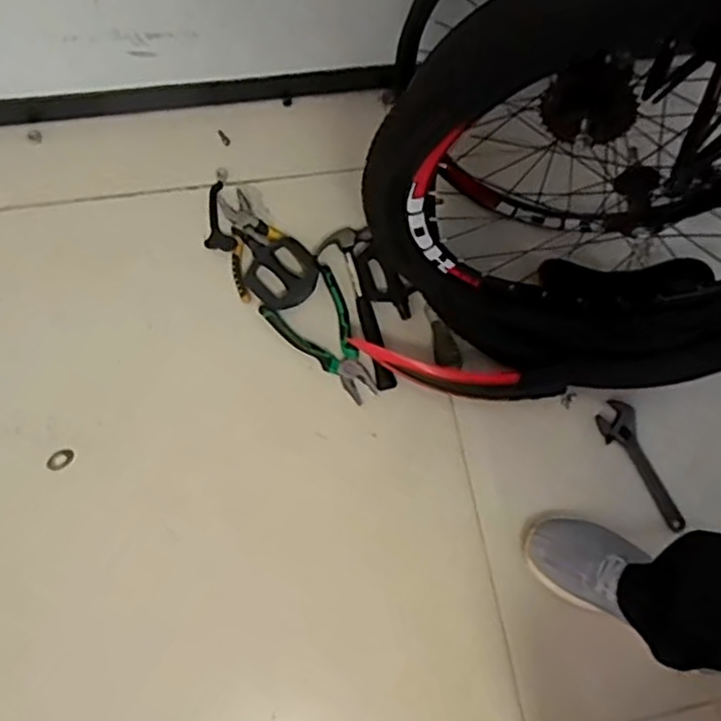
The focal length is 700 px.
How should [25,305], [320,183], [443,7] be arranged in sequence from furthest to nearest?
[320,183] → [25,305] → [443,7]

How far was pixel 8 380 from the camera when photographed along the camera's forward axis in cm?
86.6

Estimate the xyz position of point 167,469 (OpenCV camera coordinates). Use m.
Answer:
(-0.252, 0.141, 0.904)

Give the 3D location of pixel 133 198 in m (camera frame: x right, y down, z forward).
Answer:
(-0.313, -0.224, 0.946)

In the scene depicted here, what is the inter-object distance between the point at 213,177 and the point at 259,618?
1.979 ft

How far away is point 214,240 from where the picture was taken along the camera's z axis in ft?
3.094

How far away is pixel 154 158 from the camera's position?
97.3cm

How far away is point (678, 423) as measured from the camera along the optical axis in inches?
37.64

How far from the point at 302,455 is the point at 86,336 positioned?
0.323 meters

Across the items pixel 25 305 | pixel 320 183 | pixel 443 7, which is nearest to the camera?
pixel 443 7

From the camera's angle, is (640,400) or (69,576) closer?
(69,576)

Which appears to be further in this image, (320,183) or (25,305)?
(320,183)

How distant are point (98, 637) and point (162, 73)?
0.724 meters

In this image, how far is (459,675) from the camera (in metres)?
0.918

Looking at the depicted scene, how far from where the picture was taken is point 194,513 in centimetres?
90.7

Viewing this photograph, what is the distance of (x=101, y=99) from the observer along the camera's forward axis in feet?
3.065

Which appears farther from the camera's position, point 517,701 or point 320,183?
point 320,183

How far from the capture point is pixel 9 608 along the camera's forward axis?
827mm

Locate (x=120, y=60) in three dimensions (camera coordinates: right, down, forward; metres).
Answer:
(-0.307, -0.384, 0.871)

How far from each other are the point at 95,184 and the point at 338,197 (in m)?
0.343

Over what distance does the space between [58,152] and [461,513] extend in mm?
736

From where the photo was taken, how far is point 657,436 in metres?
0.974

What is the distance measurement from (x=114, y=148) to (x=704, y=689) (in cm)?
104.9
